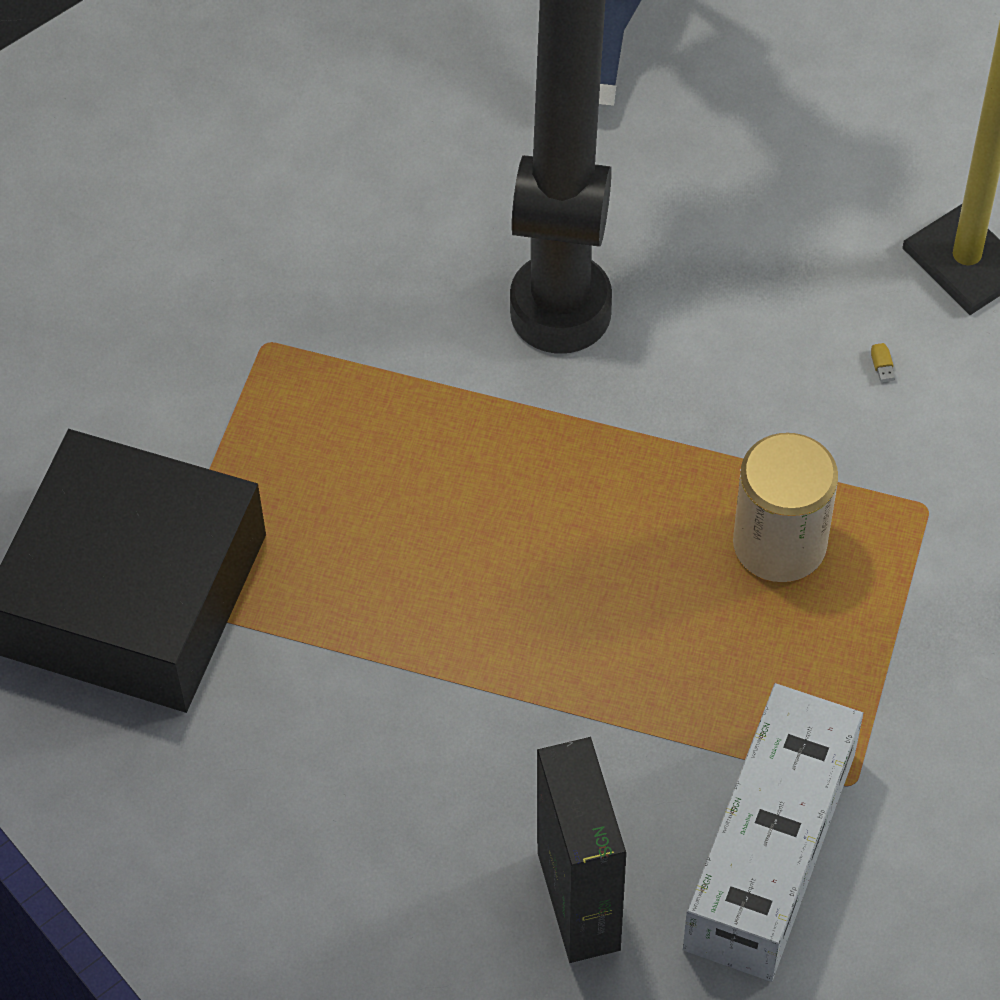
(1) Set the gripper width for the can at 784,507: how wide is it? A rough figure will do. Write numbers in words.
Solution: seven centimetres
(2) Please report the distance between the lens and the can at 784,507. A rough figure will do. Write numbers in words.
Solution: two hundred eighteen centimetres
